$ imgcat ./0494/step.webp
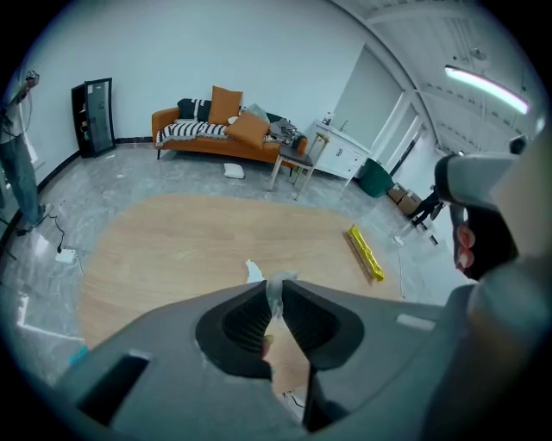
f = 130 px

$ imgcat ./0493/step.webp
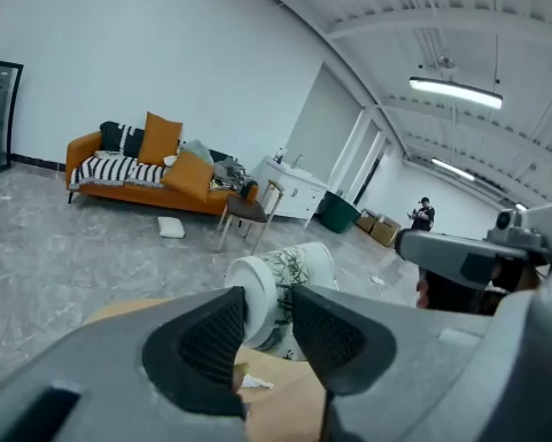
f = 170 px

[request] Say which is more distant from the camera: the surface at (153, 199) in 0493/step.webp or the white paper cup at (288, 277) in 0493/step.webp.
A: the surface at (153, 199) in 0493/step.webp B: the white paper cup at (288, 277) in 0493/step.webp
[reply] A: the surface at (153, 199) in 0493/step.webp
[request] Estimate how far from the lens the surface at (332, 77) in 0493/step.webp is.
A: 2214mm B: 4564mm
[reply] A: 2214mm
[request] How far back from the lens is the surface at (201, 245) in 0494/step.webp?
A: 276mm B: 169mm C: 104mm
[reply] A: 276mm
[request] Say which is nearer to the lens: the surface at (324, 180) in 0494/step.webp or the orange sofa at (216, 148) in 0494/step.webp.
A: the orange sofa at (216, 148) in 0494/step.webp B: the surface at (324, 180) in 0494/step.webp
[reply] A: the orange sofa at (216, 148) in 0494/step.webp
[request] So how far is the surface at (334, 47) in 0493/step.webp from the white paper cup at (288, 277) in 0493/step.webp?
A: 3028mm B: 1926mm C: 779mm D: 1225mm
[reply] A: 3028mm
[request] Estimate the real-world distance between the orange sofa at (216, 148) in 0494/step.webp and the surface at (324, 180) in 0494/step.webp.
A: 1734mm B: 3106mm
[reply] A: 1734mm
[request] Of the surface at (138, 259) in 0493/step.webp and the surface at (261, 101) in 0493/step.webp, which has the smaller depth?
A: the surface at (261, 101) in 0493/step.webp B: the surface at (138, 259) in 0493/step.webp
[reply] B: the surface at (138, 259) in 0493/step.webp
